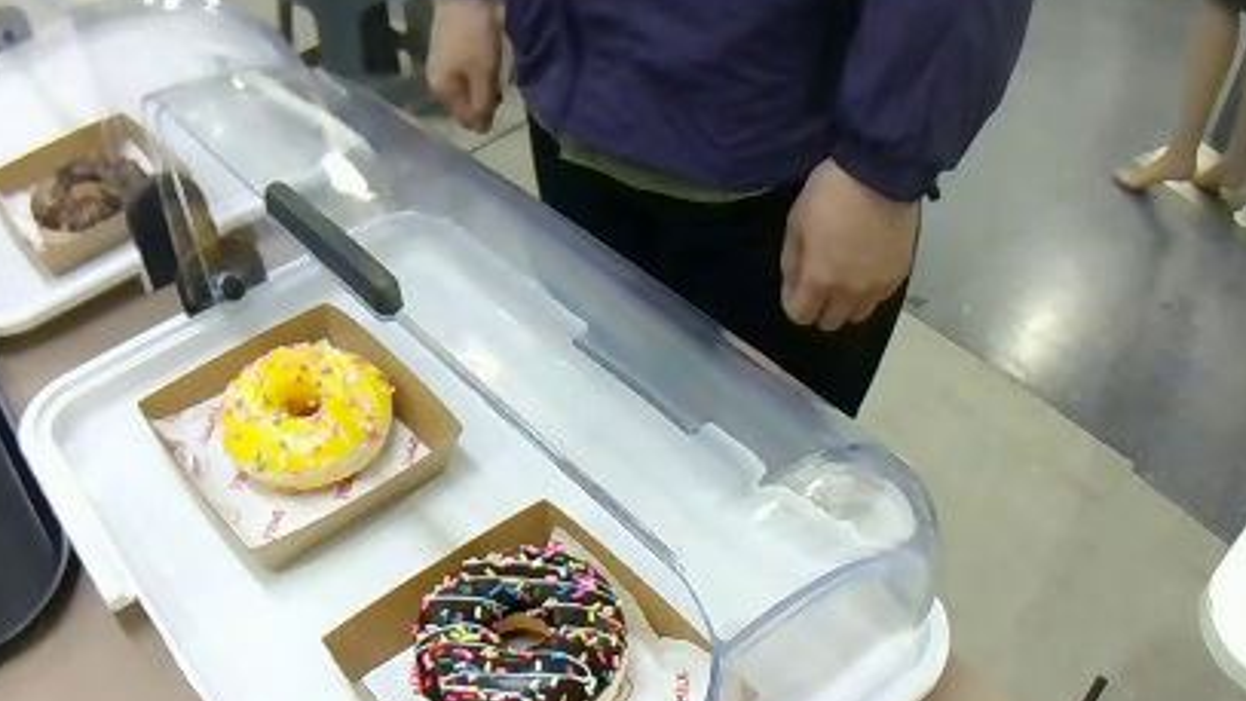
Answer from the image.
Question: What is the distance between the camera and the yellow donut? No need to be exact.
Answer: 60 cm.

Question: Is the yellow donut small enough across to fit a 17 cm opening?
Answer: Yes.

